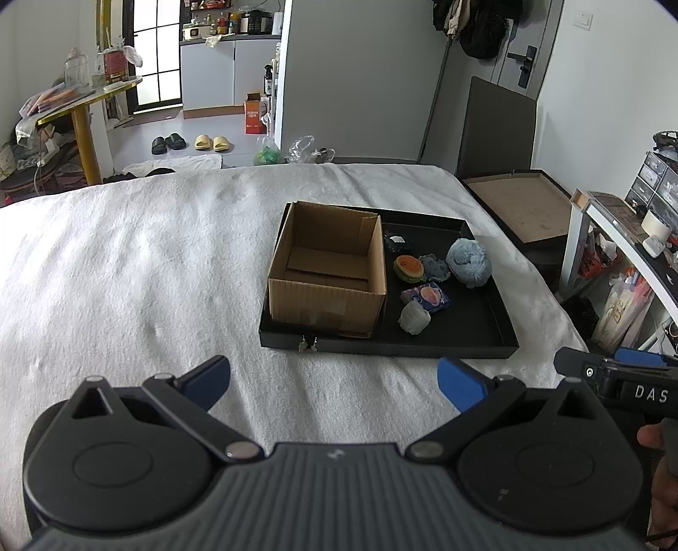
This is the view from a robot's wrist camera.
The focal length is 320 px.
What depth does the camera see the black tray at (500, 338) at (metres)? Around 0.491 m.
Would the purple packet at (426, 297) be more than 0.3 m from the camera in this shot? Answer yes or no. yes
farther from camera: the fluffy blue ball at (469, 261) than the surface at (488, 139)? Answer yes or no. no
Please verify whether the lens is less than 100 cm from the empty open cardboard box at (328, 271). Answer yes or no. yes
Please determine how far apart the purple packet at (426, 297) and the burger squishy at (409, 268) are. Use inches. Straight line: 2.6 in.
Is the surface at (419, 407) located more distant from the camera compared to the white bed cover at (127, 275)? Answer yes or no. no
